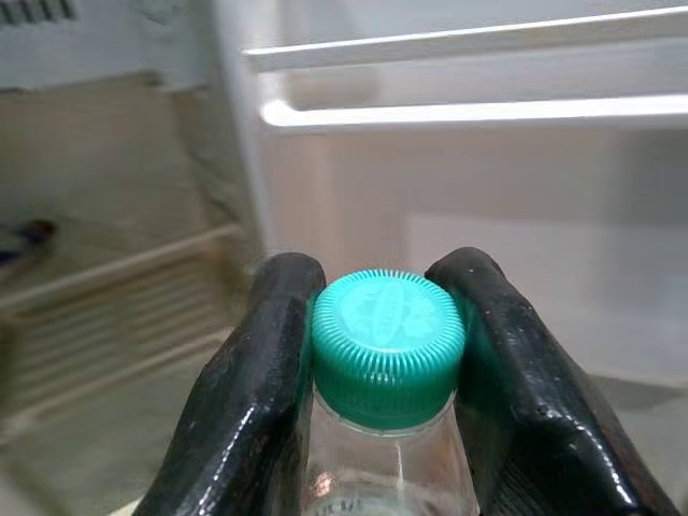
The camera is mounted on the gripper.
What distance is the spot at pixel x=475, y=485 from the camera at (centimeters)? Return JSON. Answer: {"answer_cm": 7.3}
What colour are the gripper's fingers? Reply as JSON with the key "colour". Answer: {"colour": "black"}
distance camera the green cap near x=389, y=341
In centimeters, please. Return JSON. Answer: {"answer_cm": 7.3}
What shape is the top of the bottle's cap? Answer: Round, like a disc
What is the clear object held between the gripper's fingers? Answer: It is a clear bottle with a screw cap.
